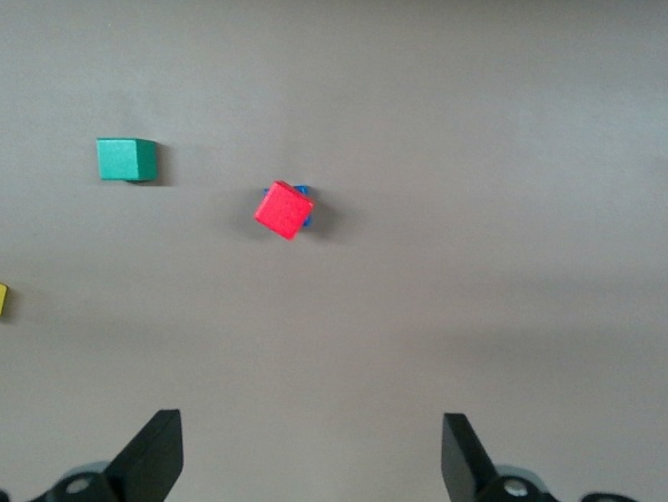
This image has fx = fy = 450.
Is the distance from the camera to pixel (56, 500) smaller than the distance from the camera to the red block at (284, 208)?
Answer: yes
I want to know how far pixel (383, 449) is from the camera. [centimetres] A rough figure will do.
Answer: about 64 centimetres
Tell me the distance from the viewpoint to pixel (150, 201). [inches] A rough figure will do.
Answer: about 23 inches
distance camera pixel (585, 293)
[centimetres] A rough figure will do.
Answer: about 59 centimetres
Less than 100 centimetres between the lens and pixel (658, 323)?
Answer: yes
